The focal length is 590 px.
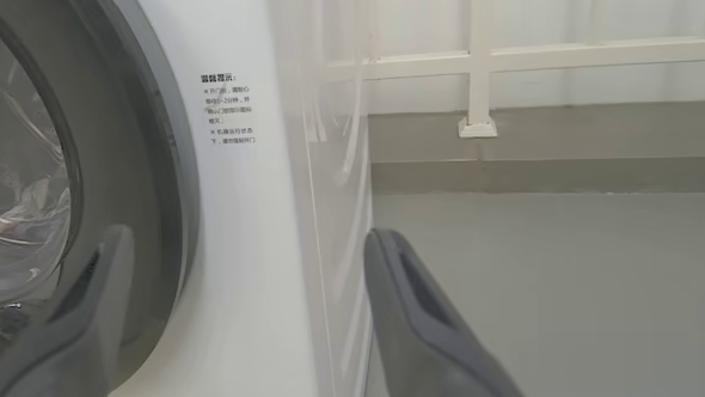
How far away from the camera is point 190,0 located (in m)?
0.301

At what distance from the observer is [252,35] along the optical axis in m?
0.308

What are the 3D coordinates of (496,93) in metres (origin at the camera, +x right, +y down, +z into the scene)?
(0.255, -0.193, 1.133)

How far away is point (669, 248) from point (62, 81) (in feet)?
2.951

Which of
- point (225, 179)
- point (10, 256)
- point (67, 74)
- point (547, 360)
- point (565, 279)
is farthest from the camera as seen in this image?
point (565, 279)

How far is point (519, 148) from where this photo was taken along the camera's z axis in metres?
1.052

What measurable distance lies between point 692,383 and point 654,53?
0.549m

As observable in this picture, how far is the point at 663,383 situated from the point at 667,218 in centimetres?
35.9

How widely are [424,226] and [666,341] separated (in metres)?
0.341

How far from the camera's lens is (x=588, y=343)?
2.590 ft

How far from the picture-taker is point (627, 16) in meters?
1.040

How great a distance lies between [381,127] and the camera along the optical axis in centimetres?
111.1

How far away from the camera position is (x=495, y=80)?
111.7cm

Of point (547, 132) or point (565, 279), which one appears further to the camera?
point (547, 132)

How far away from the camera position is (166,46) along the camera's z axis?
314 mm

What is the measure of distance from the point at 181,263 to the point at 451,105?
0.851 meters

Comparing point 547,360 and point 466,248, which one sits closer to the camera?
point 547,360

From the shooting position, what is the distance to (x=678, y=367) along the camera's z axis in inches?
29.60

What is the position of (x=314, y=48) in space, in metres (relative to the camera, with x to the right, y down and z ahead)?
(-0.027, -0.105, 0.408)

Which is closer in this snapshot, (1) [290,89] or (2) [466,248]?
(1) [290,89]

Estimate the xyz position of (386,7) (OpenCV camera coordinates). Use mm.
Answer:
(57, -333, 1029)

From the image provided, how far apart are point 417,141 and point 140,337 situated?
761 millimetres

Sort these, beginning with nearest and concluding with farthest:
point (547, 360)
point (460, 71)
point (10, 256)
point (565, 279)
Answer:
point (10, 256), point (547, 360), point (565, 279), point (460, 71)
